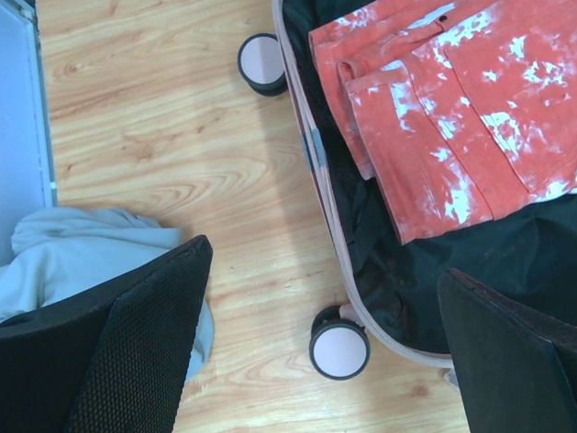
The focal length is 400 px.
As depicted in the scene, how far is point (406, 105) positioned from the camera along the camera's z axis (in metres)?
0.367

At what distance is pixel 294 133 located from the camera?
1.448ft

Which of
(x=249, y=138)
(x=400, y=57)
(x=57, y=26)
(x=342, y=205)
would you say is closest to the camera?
(x=342, y=205)

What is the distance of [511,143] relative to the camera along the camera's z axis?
1.146 feet

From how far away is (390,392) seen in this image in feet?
1.249

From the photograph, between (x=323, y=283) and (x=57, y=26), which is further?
(x=57, y=26)

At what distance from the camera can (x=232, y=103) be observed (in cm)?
45.8

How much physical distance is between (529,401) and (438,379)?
0.336 m

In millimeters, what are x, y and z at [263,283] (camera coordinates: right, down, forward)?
(-25, 71, 419)

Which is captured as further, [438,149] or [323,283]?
[323,283]

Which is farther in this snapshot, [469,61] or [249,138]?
[249,138]

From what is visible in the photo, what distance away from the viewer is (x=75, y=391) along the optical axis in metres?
0.075

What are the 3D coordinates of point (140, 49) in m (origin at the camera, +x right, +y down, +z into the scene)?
(-0.174, -0.198, 0.488)

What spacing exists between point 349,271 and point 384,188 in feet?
0.336

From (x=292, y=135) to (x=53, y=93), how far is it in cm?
29.4

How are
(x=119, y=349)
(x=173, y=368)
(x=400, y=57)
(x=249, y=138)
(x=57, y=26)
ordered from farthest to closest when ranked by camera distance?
(x=57, y=26)
(x=249, y=138)
(x=400, y=57)
(x=173, y=368)
(x=119, y=349)

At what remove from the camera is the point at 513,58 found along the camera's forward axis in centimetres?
35.9

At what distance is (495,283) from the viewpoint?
36.2cm

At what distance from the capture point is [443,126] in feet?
1.183

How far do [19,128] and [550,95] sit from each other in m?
0.600

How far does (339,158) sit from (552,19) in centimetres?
24.2

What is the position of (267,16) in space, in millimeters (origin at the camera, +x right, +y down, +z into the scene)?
(-24, -234, 468)
